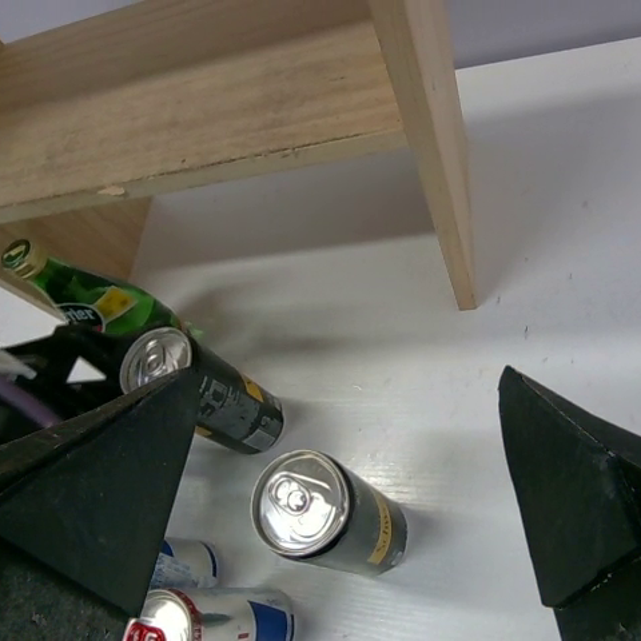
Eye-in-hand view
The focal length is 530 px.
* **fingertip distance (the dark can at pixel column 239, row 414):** 25.8 cm.
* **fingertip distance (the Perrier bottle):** 27.4 cm.
